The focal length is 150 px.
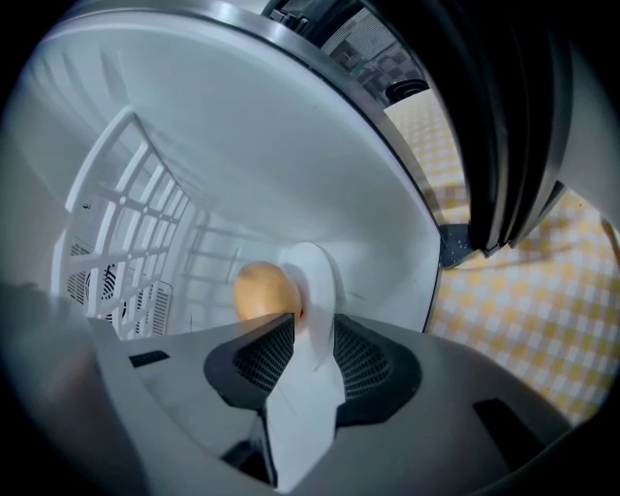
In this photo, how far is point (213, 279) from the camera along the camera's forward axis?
17.7 cm

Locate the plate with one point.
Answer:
(316, 273)

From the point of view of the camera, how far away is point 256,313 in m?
0.112

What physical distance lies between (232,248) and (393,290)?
195mm

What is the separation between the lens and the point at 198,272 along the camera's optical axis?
0.546ft

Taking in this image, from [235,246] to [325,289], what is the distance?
0.138 m

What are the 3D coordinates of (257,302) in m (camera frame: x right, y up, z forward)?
(-0.045, -0.049, 0.114)

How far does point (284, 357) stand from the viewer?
9.1cm

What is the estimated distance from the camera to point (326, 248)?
0.148 metres

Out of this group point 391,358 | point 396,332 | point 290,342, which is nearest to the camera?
point 391,358

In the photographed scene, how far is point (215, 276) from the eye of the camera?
0.585ft

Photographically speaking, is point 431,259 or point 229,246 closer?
point 431,259

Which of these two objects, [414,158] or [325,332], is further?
[414,158]

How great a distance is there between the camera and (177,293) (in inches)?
5.96

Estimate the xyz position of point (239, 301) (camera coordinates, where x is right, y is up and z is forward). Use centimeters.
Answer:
(-6.4, -5.1, 11.8)

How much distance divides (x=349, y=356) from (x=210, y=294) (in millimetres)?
189

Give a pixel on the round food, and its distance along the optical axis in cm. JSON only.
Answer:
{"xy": [263, 292], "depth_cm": 11.7}

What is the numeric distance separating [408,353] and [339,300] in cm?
7.1

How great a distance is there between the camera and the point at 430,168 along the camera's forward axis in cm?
14.0
